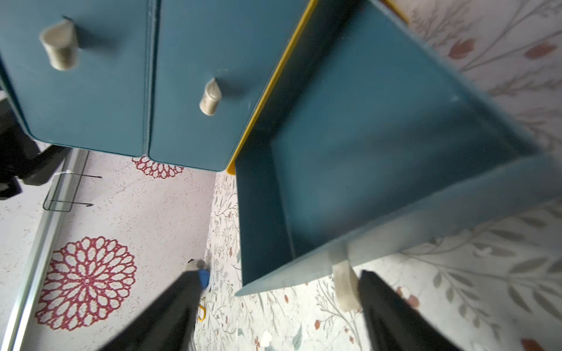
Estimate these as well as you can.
Question: After a horizontal flip of the picture, which one should I tell a viewer is the rightmost, the pale tab handle at (346,280) or the drawer handle at (211,98)?
Answer: the drawer handle

Question: If the camera image were flipped horizontally, on which side of the pale tab handle at (346,280) would the drawer handle at (211,98) appear, left or right?
Answer: right

Question: After applying np.flipud to the image, which would appear higher, the drawer handle at (211,98) or the pale tab handle at (346,280)?
Answer: the pale tab handle

